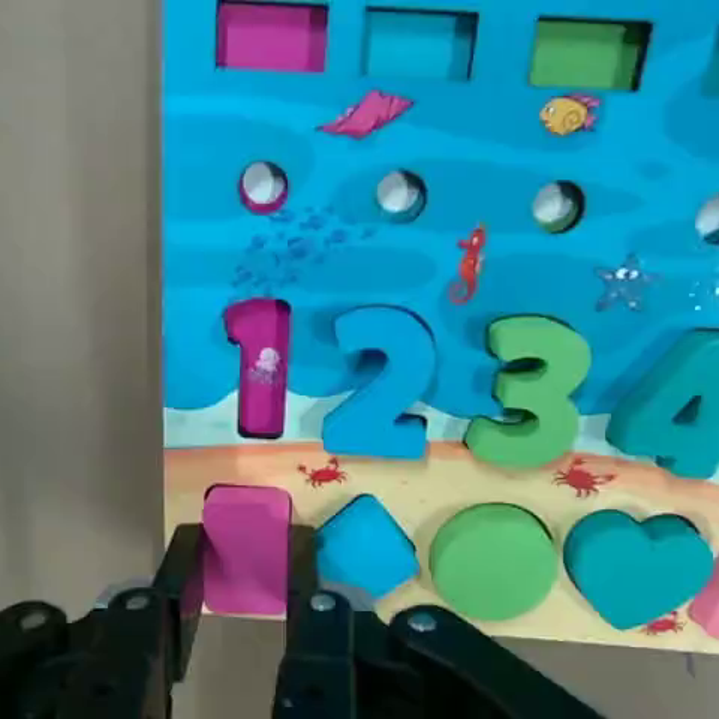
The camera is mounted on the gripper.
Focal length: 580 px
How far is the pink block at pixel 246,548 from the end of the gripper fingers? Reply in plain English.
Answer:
From the end effector fingertips to the pink block at pixel 246,548 it is 1.4 centimetres.
